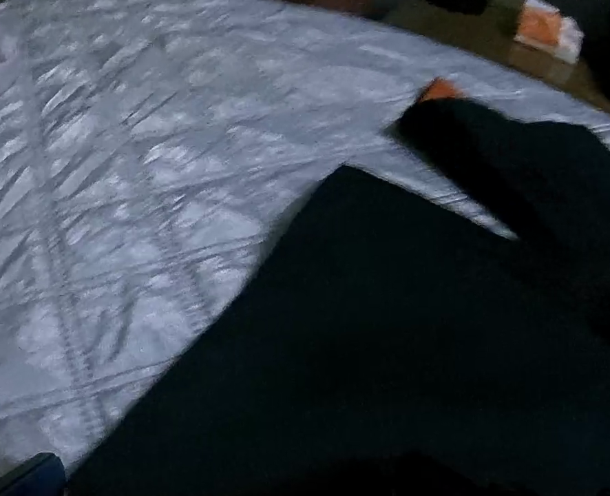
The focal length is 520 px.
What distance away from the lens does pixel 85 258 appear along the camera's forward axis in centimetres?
21.9

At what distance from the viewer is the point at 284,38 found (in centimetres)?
37.9

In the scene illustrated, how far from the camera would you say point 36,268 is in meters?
0.212

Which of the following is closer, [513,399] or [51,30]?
[513,399]

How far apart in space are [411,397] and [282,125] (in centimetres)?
17.9

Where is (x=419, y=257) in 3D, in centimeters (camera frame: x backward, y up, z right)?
(-22.1, -0.3, 4.9)

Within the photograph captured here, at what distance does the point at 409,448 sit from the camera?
159 millimetres

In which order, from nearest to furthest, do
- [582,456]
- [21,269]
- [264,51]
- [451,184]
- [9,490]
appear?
[9,490] < [582,456] < [21,269] < [451,184] < [264,51]

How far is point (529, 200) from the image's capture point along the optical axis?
254 millimetres

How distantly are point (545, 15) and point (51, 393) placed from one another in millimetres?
887

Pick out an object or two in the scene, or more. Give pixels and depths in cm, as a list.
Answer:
- dark navy jacket (408, 338): 19.1 cm
- quilted grey bed (98, 161): 26.6 cm

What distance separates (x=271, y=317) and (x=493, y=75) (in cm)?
30.1

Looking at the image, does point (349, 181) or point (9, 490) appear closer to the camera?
point (9, 490)

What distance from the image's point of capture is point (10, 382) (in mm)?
173

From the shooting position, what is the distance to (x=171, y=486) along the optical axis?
14.4cm

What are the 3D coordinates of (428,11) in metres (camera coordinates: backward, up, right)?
(-0.835, 0.419, 0.223)

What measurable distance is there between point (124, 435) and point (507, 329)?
0.149 meters

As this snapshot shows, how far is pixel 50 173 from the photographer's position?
258 mm
